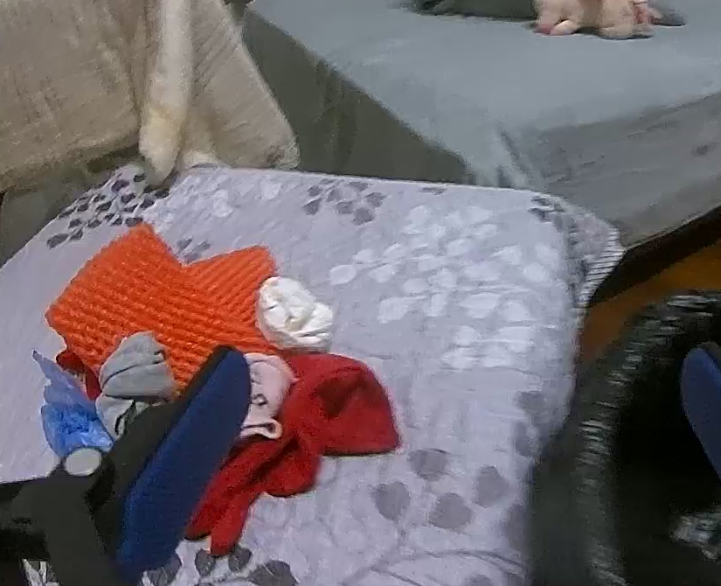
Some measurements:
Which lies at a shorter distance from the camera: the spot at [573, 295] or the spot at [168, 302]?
The spot at [168, 302]

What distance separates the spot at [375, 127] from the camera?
98.2 centimetres

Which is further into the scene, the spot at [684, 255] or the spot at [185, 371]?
The spot at [684, 255]

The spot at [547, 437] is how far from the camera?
31.1 centimetres

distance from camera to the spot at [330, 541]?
27.1 centimetres

